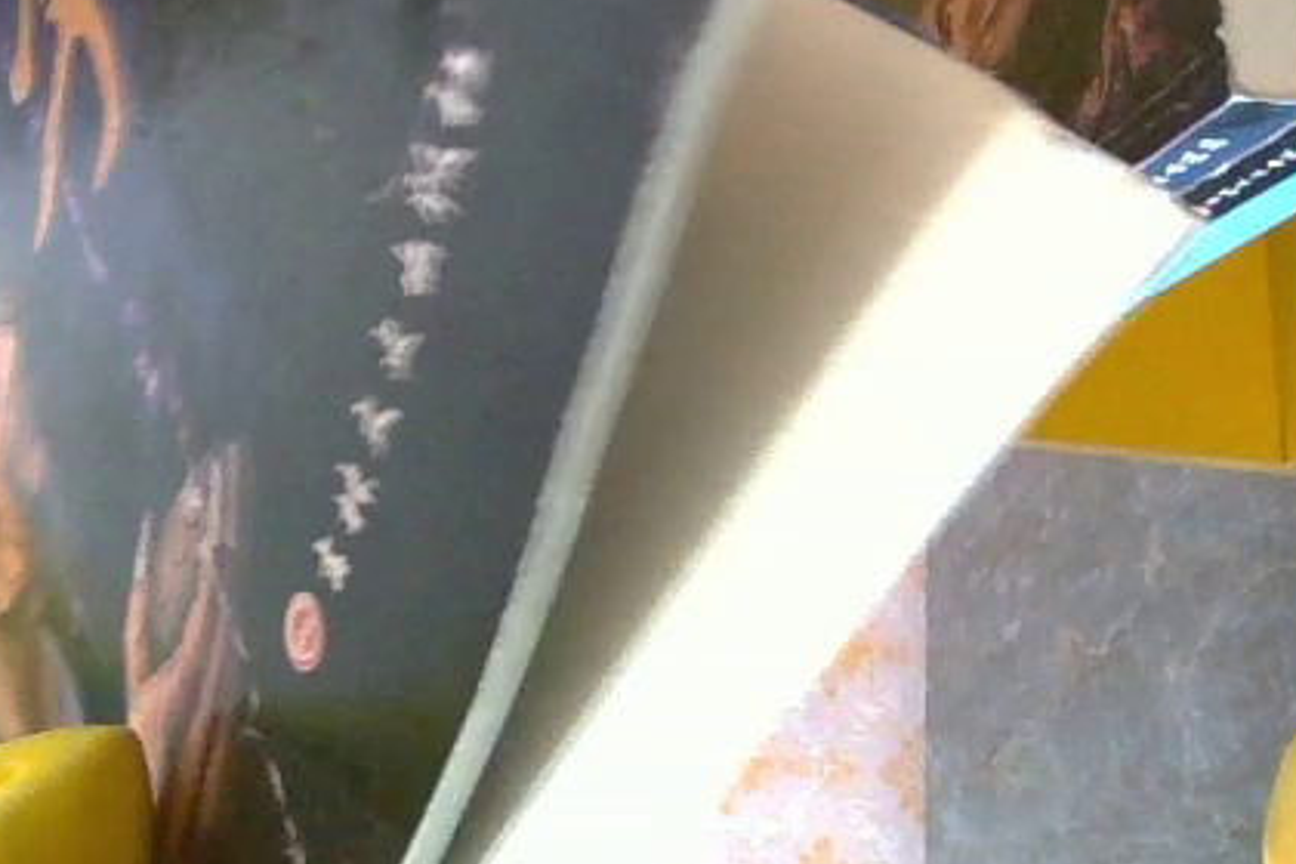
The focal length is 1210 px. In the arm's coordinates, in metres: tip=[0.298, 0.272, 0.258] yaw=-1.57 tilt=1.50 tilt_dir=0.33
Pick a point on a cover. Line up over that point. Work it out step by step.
Cover: at (263, 112)
Where the gripper would land: (717, 789)
Error right in the picture ≈ 0.041 m (as if seen from straight overhead; perspective puts the point's pixel left of the landing spot)
Error up in the picture ≈ 0.023 m
Picture right, in the arm's axes = (cos(yaw), sin(yaw)) = (cos(-1.57), sin(-1.57)) = (0.001, -1.000)
Picture up, in the arm's axes = (-sin(yaw), cos(yaw)) = (1.000, 0.001)
Move = error right × picture right + error up × picture up = 0.041 × (0.001, -1.000) + 0.023 × (1.000, 0.001) = (0.023, -0.041) m
Goal = tip + move = (0.298, 0.272) + (0.023, -0.041) = (0.321, 0.231) m
Distance to move = √(0.023² + (-0.041)²) = 0.047 m
Lined up to begin with (within 0.02 m)? 0.047 ≥ 0.02, so no
